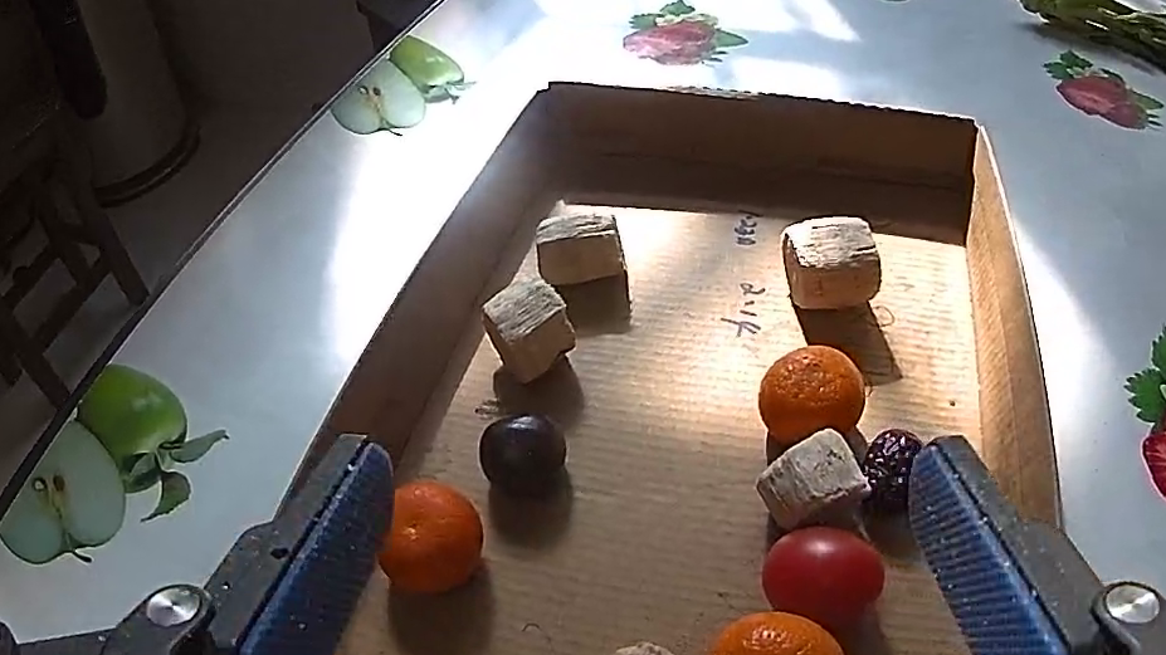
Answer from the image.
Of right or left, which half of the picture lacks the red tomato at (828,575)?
Left

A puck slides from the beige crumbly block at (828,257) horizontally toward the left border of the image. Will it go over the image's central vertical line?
Yes

